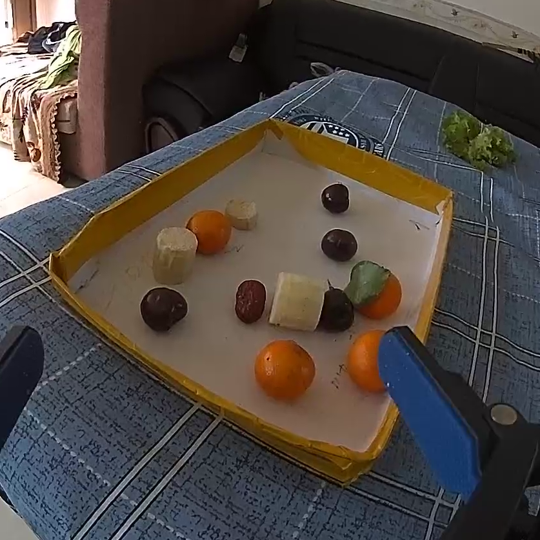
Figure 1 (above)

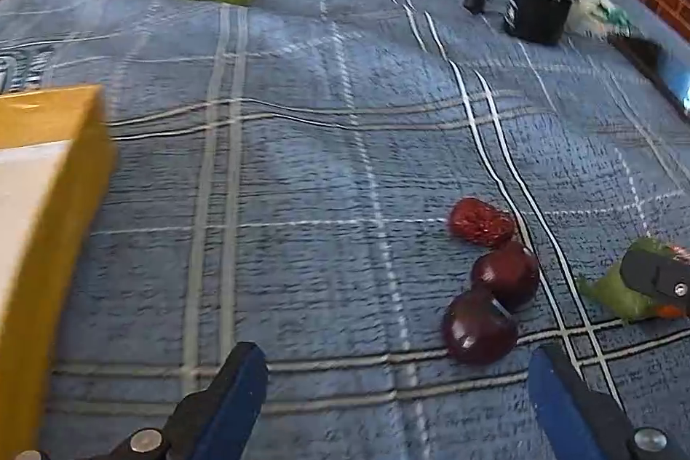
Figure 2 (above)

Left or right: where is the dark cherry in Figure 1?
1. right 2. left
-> 2. left
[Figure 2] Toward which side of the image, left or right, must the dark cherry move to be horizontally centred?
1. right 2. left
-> 2. left
